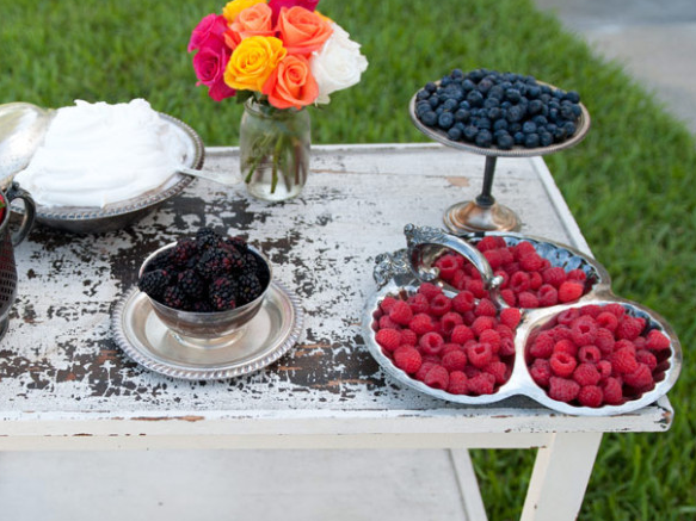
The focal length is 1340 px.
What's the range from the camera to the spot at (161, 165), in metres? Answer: Close to 1.381 metres.
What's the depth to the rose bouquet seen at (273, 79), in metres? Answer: 1.299 metres or so.
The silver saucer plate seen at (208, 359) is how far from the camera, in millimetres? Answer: About 1210 millimetres from the camera.
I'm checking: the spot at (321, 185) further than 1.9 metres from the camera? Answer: no
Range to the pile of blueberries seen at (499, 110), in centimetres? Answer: Roughly 134.4 centimetres.
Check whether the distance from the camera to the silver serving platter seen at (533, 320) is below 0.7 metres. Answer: no
